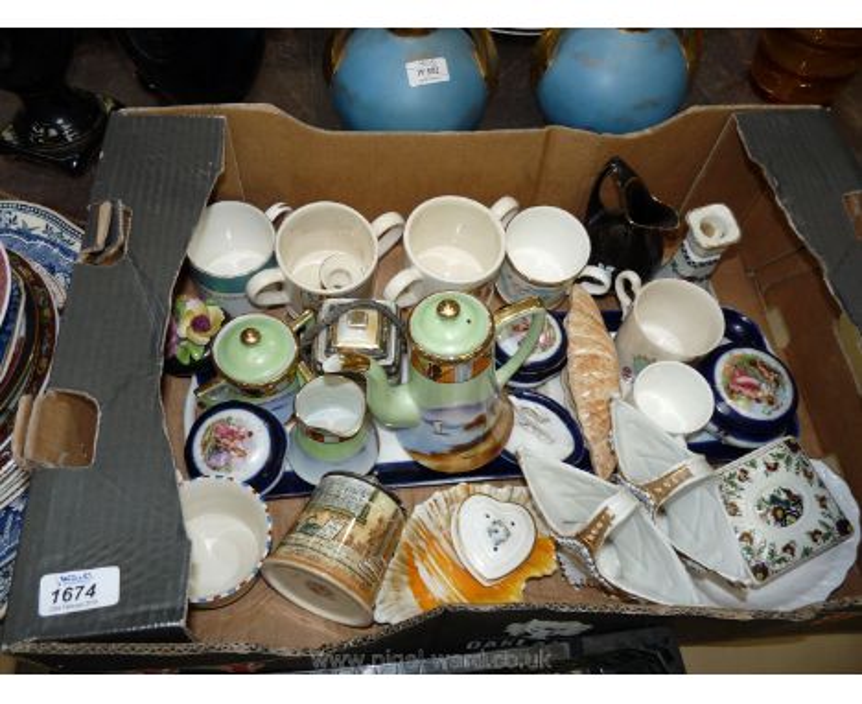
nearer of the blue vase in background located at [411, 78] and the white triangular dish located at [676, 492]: The white triangular dish.
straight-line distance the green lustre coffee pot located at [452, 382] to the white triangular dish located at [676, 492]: 19.7 centimetres.
